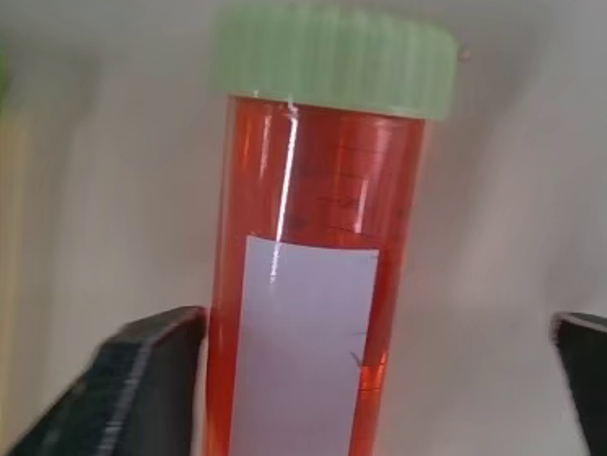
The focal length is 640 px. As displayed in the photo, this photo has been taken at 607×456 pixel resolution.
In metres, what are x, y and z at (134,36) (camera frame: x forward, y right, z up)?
(0.112, -0.029, 0.032)

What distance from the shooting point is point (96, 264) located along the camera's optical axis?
11.9 centimetres

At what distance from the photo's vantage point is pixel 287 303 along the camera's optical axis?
0.090 m

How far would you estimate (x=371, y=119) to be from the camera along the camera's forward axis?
0.087 metres

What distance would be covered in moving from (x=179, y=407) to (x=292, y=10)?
0.056 meters

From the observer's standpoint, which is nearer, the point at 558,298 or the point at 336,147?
the point at 336,147

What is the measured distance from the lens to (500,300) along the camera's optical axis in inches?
4.42

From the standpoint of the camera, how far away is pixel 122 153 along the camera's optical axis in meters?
0.115

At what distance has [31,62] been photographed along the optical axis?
0.115 metres

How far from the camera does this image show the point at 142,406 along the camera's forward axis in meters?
0.072

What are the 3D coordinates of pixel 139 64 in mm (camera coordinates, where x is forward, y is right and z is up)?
(112, -28, 28)

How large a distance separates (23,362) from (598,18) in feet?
0.395

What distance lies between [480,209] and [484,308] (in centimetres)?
1.8

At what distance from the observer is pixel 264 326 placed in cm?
9.0

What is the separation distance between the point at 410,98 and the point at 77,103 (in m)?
0.061

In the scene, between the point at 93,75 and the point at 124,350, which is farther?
the point at 93,75

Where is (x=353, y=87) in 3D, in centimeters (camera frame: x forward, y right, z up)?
(8.2, 0.6, 1.8)

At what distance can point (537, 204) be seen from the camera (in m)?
0.110

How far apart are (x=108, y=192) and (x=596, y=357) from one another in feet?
0.279

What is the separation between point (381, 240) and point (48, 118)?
6.4 centimetres
